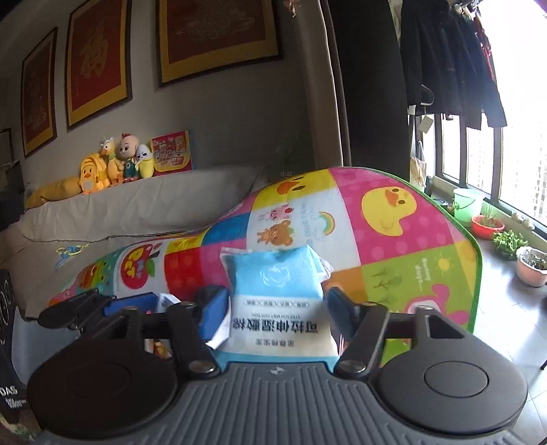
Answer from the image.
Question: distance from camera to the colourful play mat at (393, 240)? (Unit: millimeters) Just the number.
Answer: 435

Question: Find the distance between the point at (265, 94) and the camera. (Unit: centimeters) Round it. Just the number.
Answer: 113

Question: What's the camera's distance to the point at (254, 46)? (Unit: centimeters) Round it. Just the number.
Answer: 103

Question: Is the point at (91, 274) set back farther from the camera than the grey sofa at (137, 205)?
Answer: no

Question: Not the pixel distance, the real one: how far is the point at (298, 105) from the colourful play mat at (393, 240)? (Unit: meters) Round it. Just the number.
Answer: 0.94

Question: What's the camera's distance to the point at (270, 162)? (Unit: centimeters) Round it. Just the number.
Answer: 115

